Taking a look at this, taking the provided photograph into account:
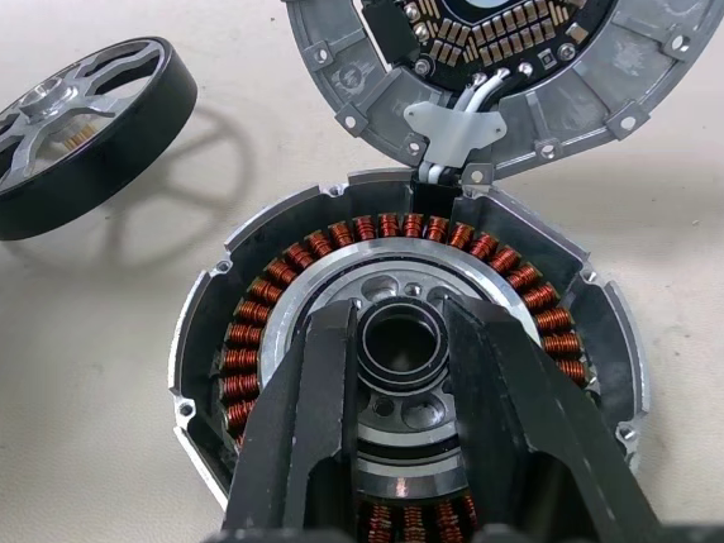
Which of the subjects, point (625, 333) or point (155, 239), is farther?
point (155, 239)

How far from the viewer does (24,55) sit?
22.3 centimetres

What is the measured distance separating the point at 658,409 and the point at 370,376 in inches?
2.92

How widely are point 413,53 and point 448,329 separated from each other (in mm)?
66

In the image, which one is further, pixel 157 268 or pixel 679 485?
pixel 157 268

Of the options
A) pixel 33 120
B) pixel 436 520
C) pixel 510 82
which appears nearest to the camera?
pixel 436 520

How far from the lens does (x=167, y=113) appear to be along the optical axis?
5.58 inches

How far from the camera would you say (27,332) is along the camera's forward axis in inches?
5.43

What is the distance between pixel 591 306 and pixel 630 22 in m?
0.060

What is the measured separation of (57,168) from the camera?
0.408ft

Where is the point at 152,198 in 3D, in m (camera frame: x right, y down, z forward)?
(-0.072, -0.025, 0.167)

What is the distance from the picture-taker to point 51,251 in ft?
0.510

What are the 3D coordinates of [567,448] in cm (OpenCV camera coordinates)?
(2.5, 2.2, 6.2)

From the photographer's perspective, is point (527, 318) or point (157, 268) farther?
point (157, 268)

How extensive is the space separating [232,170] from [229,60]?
7.0 centimetres

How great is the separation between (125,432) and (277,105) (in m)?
0.130

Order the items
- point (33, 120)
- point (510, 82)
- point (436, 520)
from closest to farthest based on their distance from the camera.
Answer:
point (436, 520)
point (510, 82)
point (33, 120)

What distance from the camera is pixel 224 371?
0.108 metres

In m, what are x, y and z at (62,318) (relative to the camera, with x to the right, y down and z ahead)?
(-0.087, 0.014, 0.141)

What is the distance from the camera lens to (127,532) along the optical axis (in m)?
0.108

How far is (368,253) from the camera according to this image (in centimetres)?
11.0

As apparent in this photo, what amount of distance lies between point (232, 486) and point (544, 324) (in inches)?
3.05

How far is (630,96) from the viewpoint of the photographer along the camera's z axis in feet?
0.355
